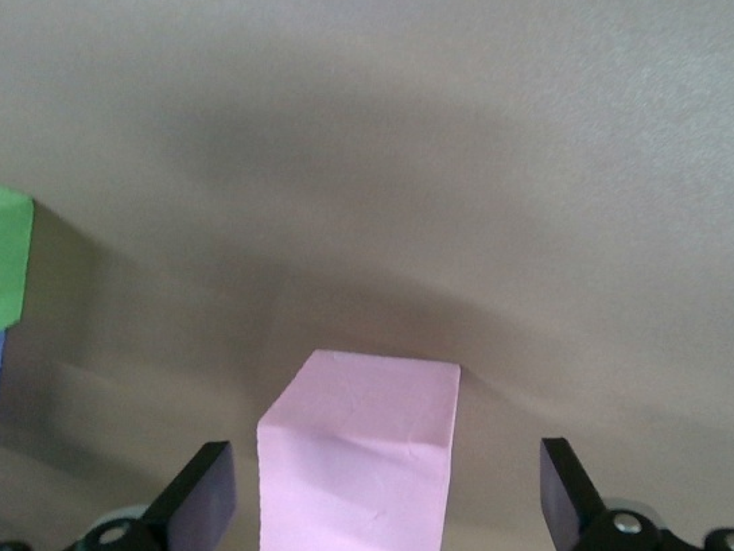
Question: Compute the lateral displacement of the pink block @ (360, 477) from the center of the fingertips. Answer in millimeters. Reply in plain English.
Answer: Just about 8 mm to the left.

